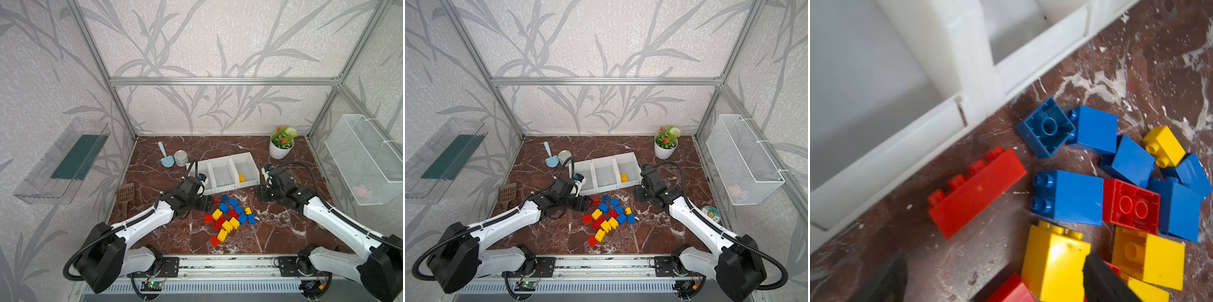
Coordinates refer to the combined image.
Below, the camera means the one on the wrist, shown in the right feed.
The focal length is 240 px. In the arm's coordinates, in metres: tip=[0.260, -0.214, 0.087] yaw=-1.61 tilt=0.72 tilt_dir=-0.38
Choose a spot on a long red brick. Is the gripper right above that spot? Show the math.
Long red brick: pixel (976, 191)
Going straight down, the gripper lands at: (961, 232)
Gap right in the picture ≈ 0.003 m
Gap up in the picture ≈ 0.028 m
Picture right, in the arm's axes = (cos(yaw), sin(yaw)) = (cos(-1.61), sin(-1.61)) = (-0.039, -0.999)
Picture up, in the arm's axes = (-sin(yaw), cos(yaw)) = (0.999, -0.039)
Move = gap right × picture right + gap up × picture up = 0.003 × (-0.039, -0.999) + 0.028 × (0.999, -0.039) = (0.028, -0.004) m
Goal = tip + move = (0.260, -0.214) + (0.028, -0.004) = (0.288, -0.218) m
Distance to move = √(0.028² + (-0.004)²) = 0.028 m
Lined up (within 0.02 m)? 0.028 ≥ 0.02, so no
